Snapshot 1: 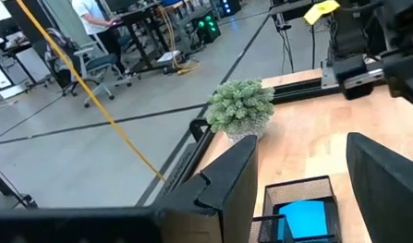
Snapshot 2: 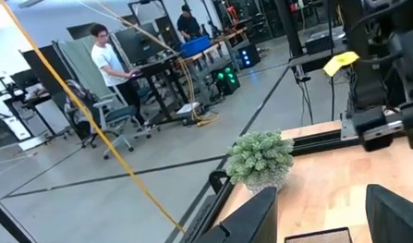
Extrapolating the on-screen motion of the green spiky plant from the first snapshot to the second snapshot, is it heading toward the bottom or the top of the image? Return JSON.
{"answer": "the bottom"}
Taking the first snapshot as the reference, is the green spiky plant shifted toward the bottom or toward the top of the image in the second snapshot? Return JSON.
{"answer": "toward the bottom"}
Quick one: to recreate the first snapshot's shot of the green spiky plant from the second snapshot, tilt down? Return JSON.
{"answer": "yes"}
